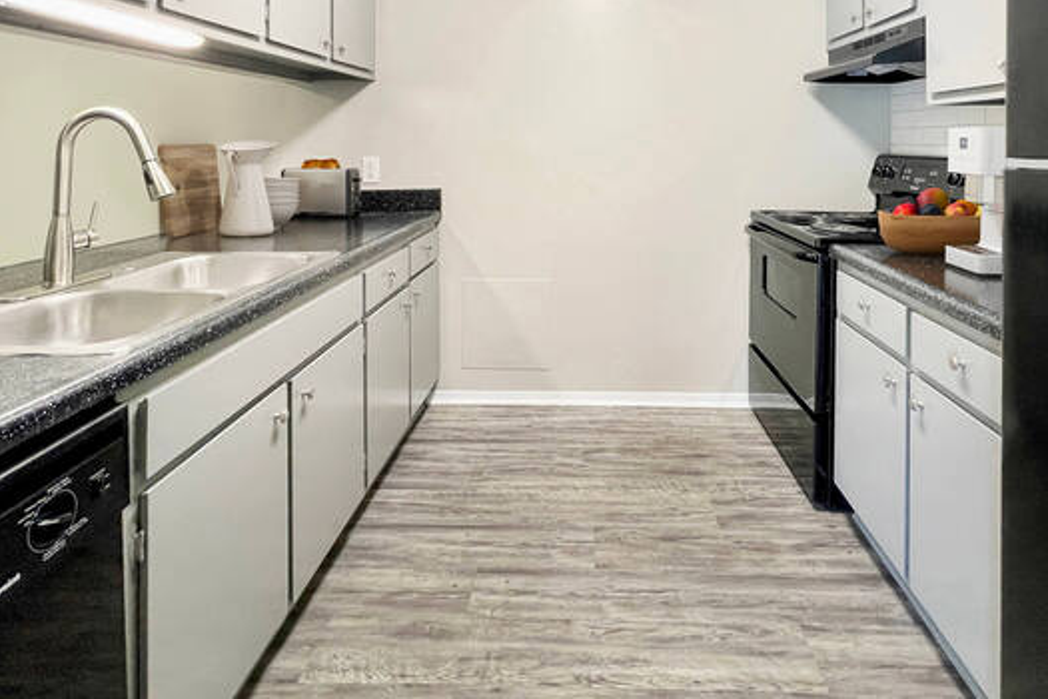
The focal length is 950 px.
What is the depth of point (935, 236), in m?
2.660
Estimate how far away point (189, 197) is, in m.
3.092
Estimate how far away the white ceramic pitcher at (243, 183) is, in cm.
306.8
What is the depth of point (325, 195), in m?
3.797
